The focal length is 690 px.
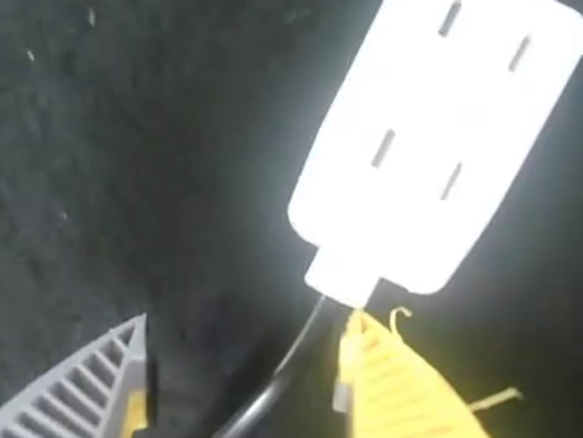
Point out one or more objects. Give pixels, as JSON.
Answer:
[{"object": "outlet", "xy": [441, 118]}]

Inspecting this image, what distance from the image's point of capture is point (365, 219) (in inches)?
4.97

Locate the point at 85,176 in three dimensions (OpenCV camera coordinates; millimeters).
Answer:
(-40, -8, 133)

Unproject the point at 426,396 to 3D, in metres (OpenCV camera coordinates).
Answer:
(0.019, 0.026, 0.102)

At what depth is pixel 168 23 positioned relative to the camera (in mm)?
131

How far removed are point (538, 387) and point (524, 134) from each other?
53 mm

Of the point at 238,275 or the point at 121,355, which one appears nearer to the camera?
the point at 121,355

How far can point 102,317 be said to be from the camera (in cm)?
13.6

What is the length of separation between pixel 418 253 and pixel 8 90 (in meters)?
0.084

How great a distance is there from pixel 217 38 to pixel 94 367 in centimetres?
6.5

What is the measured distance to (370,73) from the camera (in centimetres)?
12.1

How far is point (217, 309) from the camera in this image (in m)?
0.137

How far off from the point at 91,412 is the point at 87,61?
0.225ft

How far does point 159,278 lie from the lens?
0.136 m

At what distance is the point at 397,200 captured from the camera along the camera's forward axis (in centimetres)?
12.5

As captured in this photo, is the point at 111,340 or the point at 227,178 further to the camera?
the point at 227,178

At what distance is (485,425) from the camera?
14.2 cm
